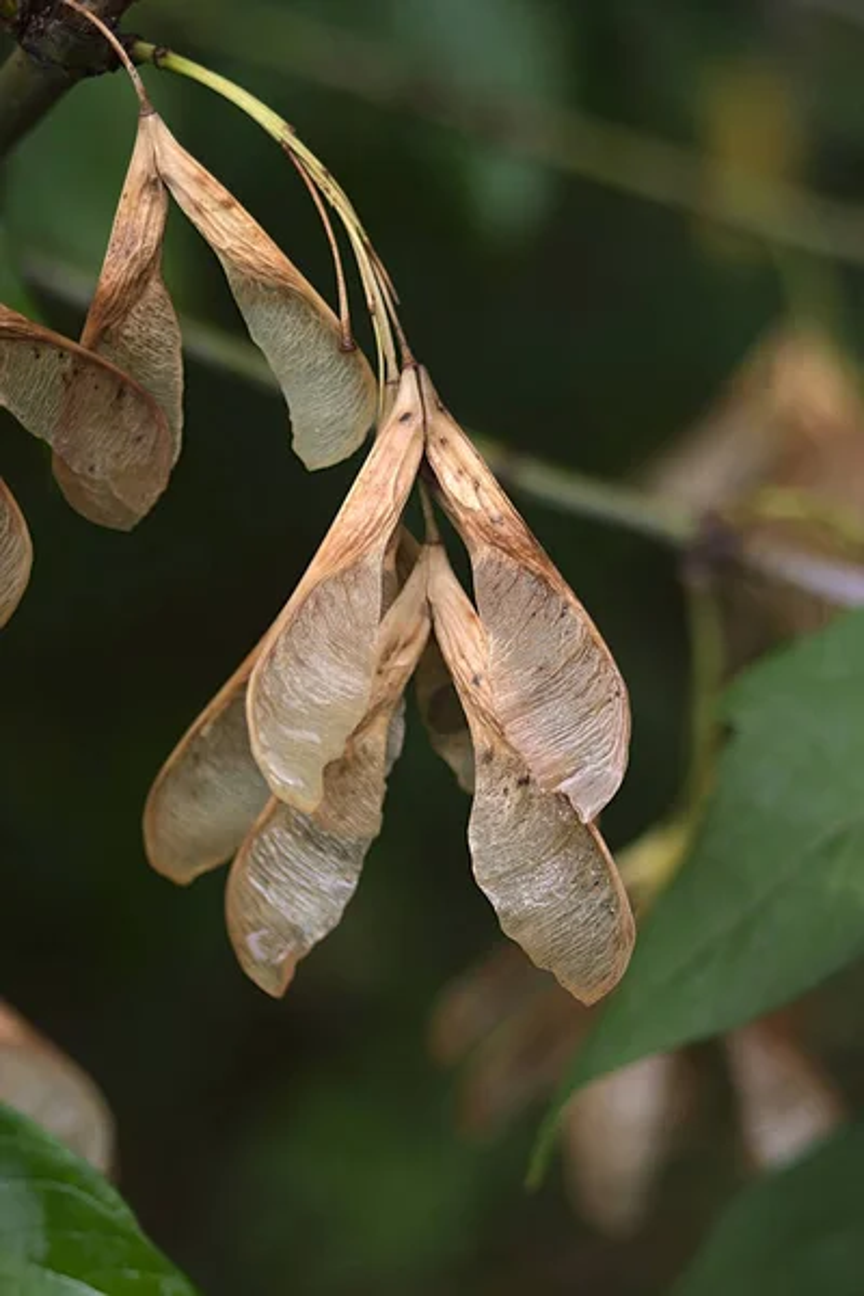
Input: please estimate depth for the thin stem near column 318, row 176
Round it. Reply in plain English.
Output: The estimated depth of the thin stem near column 318, row 176 from the camera is 0.18 m.
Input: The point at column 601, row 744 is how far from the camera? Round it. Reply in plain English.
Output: The camera is separated from the point at column 601, row 744 by 0.17 m.
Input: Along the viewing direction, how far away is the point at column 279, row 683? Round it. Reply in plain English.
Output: The point at column 279, row 683 is at a depth of 0.17 m.
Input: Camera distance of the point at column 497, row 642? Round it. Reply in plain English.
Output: The point at column 497, row 642 is at a depth of 0.17 m.
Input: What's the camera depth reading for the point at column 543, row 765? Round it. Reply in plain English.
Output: Relative to the camera, the point at column 543, row 765 sits at a depth of 0.17 m.
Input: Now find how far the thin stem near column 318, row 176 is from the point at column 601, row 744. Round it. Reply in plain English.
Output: The thin stem near column 318, row 176 lies at a distance from the point at column 601, row 744 of about 0.04 m.
